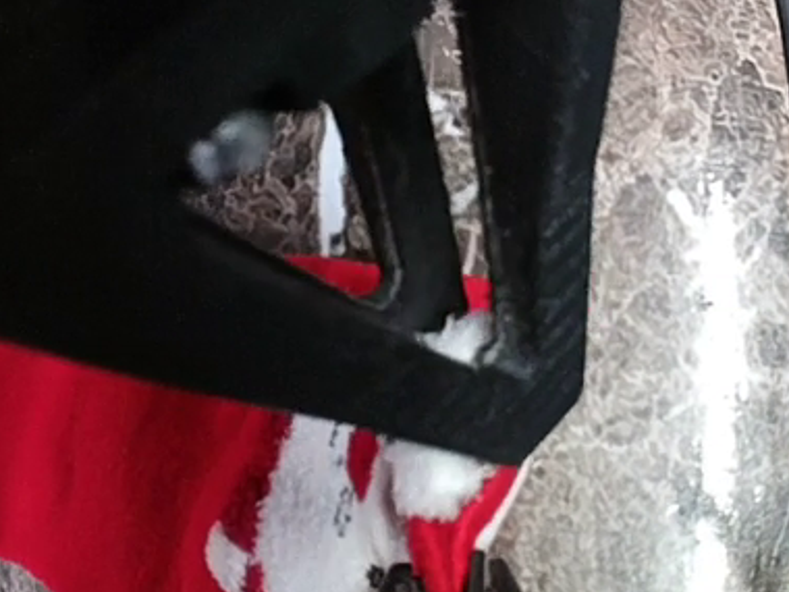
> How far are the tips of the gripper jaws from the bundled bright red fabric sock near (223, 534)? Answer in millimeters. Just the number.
44
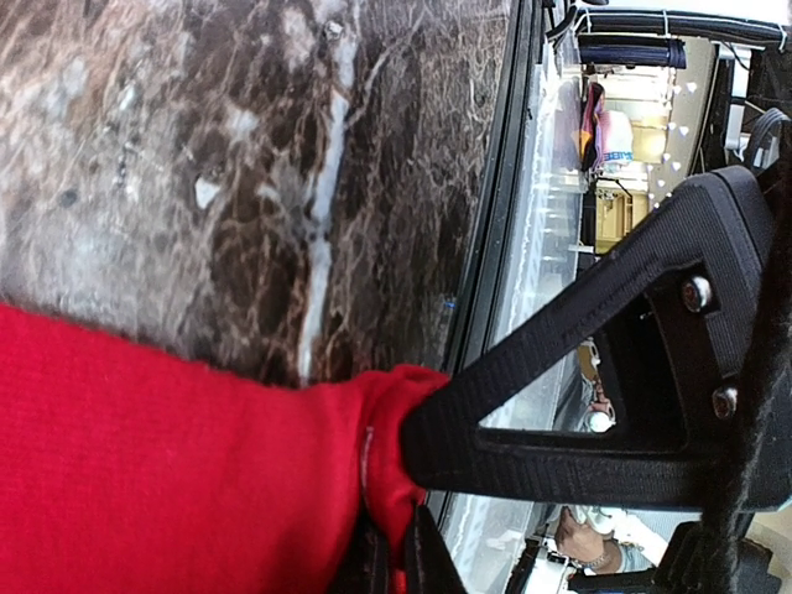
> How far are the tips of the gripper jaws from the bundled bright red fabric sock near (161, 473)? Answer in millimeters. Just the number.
64
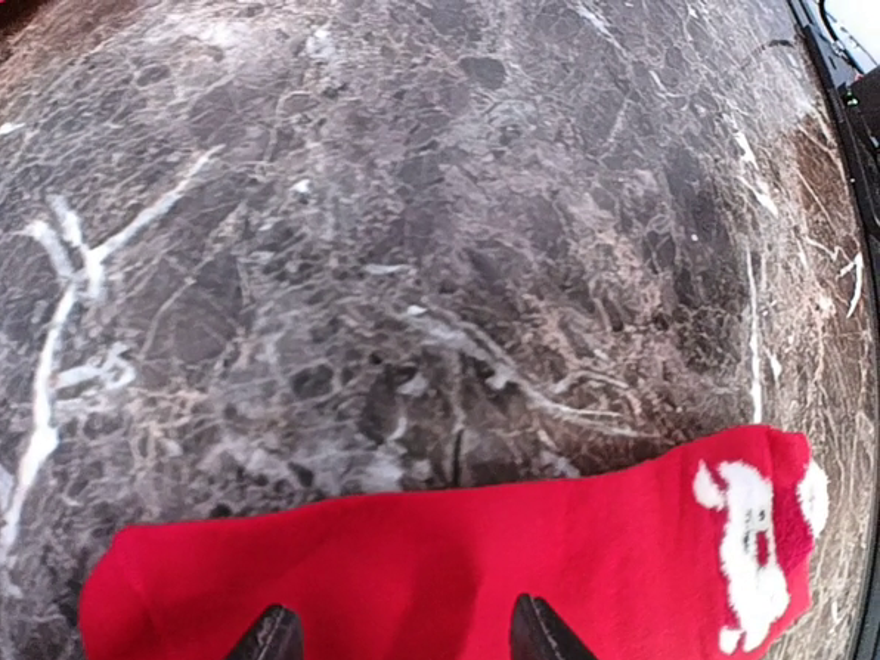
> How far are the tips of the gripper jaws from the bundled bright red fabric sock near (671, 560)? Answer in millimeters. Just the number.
76
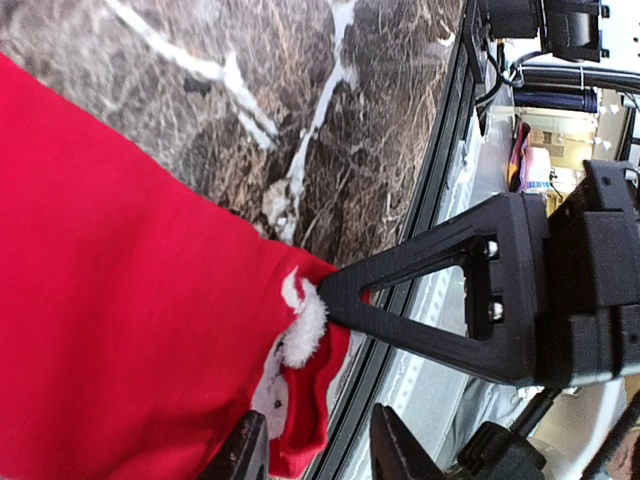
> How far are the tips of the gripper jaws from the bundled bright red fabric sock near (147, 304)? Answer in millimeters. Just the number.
58
